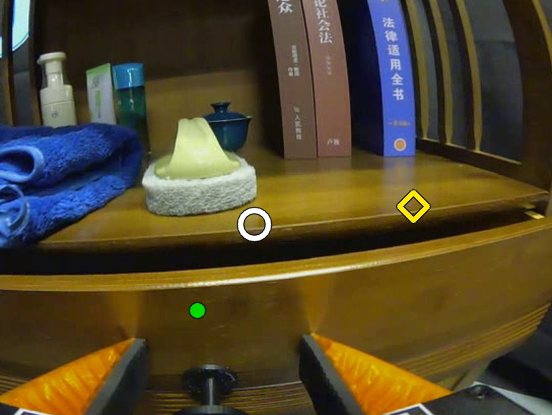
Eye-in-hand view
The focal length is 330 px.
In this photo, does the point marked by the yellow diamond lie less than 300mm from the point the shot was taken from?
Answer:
Yes.
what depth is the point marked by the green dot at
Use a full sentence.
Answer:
In this image, the depth of the point marked by the green dot is roughly 122mm.
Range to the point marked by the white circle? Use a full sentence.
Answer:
Seen from the camera, the point marked by the white circle lies at a depth of 172mm.
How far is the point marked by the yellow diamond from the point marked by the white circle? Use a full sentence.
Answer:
Between the point marked by the yellow diamond and the point marked by the white circle, the distance is 95mm.
